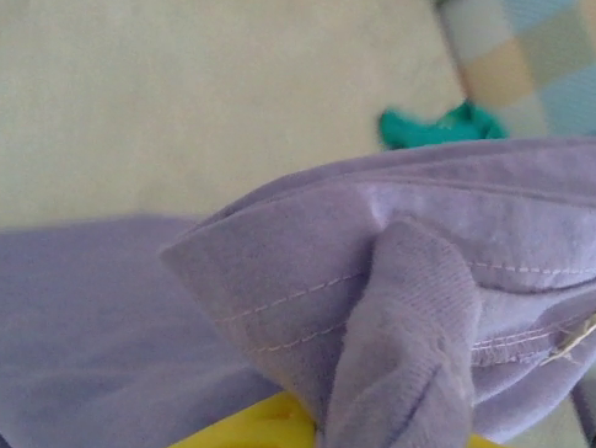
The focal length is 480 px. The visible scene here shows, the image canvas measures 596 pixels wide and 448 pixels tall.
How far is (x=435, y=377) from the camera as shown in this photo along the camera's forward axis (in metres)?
0.06

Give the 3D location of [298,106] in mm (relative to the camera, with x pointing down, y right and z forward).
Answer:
(-106, 1, 438)

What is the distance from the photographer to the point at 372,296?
72mm

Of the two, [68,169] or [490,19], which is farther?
[490,19]

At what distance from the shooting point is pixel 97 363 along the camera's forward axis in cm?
24.6

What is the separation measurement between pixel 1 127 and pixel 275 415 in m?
0.26

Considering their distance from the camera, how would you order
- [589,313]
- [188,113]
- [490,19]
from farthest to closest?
[490,19] → [188,113] → [589,313]

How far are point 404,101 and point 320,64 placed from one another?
5.56 inches

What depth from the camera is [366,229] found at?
0.08 m

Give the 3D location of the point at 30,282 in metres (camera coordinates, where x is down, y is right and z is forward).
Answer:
(0.030, -0.137, 0.253)

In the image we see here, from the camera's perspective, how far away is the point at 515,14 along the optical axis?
692mm

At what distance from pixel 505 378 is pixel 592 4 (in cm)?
69.7

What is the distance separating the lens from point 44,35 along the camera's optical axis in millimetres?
300

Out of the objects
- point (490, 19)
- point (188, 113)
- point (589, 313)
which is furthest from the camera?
point (490, 19)

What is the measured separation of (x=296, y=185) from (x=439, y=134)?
0.48 metres

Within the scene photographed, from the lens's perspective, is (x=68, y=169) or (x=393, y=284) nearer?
(x=393, y=284)

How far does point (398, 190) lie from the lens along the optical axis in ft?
0.29

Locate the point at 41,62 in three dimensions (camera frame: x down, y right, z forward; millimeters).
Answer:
(-95, -151, 294)

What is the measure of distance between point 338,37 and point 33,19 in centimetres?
30.6

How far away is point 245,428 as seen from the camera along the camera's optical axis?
0.07 metres

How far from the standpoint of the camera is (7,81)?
0.28 m

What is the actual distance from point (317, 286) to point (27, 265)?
0.23 meters

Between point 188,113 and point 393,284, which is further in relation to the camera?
point 188,113
